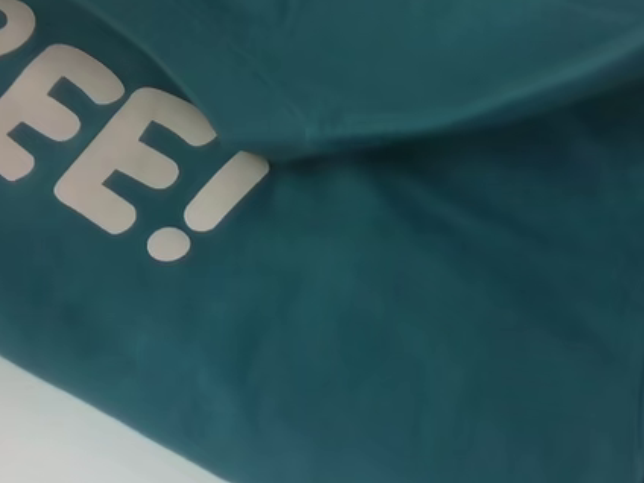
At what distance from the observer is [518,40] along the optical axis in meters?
0.294

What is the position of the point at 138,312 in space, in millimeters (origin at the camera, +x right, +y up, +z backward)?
(-57, -22, -284)

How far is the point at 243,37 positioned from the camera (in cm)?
31.0

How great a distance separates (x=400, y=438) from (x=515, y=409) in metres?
0.033

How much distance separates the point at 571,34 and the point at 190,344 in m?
0.154

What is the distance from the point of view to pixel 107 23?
1.075 ft

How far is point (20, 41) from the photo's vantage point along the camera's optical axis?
0.332m

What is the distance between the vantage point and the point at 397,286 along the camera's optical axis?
0.281m

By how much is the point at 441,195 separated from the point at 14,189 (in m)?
0.141

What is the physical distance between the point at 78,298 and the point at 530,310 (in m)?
0.138

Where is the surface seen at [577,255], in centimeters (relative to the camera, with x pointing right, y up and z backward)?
(7.7, -0.4, -27.9)

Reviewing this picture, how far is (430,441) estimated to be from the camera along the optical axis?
0.260 meters

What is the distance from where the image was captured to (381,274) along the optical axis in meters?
0.283

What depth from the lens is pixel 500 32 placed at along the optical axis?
296 millimetres

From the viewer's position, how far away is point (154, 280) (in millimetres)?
289

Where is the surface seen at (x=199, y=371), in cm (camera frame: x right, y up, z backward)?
(-3.6, -3.9, -27.5)

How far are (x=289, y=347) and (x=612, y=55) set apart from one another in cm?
12.3

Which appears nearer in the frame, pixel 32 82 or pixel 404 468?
pixel 404 468
